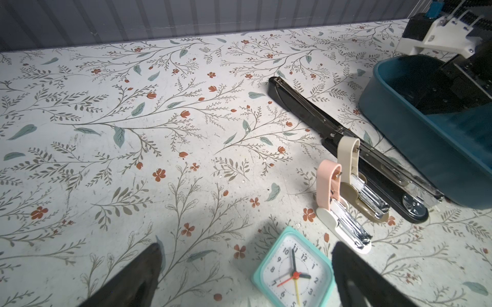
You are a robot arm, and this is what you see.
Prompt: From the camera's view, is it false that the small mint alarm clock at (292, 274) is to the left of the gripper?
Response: yes

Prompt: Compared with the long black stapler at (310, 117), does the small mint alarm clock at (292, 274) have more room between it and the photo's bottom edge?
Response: no

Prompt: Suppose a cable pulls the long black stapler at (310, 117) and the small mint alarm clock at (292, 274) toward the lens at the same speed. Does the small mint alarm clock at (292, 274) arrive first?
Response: yes

